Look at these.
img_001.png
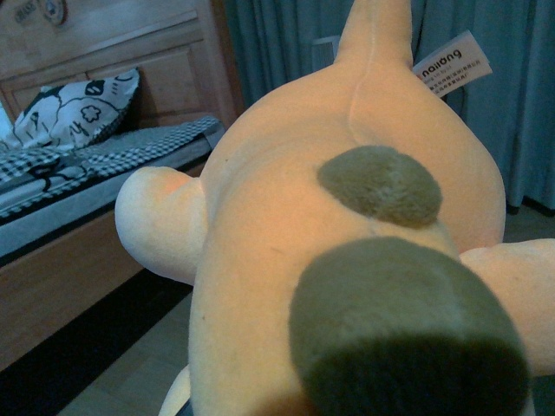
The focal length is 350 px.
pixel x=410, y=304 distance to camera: 62 millimetres
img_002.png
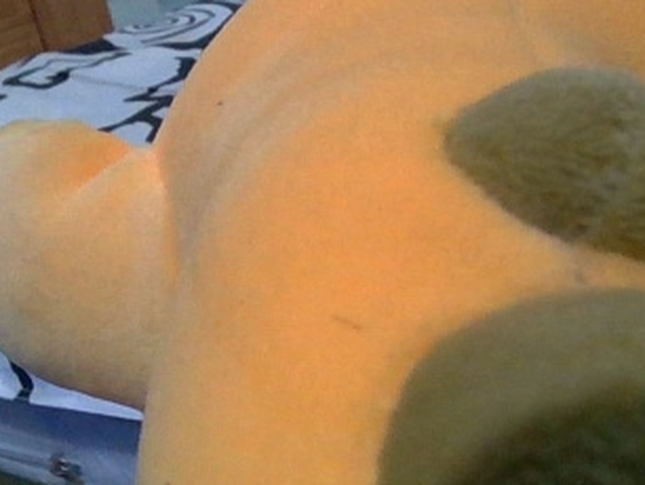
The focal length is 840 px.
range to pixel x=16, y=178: 137 millimetres
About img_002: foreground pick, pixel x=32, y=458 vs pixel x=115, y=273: pixel x=115, y=273
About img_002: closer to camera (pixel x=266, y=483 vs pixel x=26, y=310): pixel x=266, y=483
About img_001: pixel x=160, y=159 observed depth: 858 millimetres
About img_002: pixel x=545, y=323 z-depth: 68 millimetres
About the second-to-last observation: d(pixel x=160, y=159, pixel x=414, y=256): 862 millimetres
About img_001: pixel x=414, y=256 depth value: 71 millimetres
